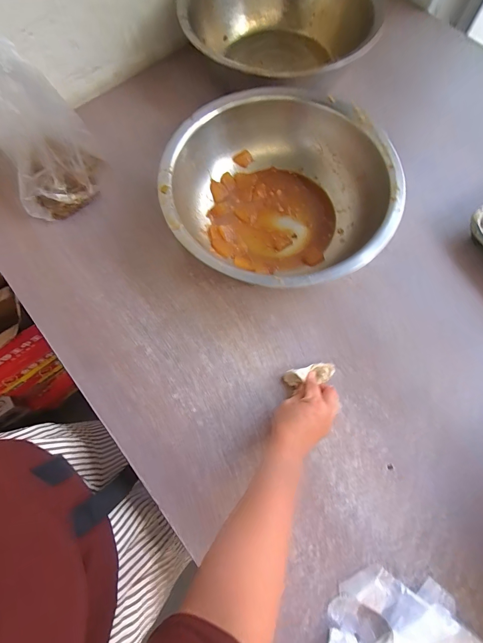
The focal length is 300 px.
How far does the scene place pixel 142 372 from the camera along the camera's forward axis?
1.688 feet

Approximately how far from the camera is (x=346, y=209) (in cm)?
60.6

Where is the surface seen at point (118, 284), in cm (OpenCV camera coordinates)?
(-23.4, -6.9, 57.2)

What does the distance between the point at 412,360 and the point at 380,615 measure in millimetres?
364

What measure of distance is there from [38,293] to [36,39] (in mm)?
495

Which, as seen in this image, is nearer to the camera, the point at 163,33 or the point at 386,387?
the point at 386,387

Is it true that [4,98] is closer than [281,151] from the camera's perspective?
Yes

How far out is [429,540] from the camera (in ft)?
1.430

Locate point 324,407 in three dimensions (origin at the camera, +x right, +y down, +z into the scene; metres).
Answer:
(0.118, 0.122, 0.430)

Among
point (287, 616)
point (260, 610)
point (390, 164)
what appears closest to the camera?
point (260, 610)

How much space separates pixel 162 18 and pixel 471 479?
1.044 meters

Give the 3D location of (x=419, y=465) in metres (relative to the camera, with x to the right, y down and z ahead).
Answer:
(0.276, 0.224, 0.467)

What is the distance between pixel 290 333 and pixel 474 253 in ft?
1.306

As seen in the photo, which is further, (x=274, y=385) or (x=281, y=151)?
(x=281, y=151)

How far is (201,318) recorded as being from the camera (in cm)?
54.4

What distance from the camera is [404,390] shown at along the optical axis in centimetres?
50.7

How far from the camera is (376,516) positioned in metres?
0.446

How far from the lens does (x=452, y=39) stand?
0.706 metres

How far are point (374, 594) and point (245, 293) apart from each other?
478mm

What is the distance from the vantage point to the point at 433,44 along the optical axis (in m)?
0.678

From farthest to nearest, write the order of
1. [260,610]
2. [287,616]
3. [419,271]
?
[419,271] → [287,616] → [260,610]

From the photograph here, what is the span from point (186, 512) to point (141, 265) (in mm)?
432

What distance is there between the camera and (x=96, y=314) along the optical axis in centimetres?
55.1
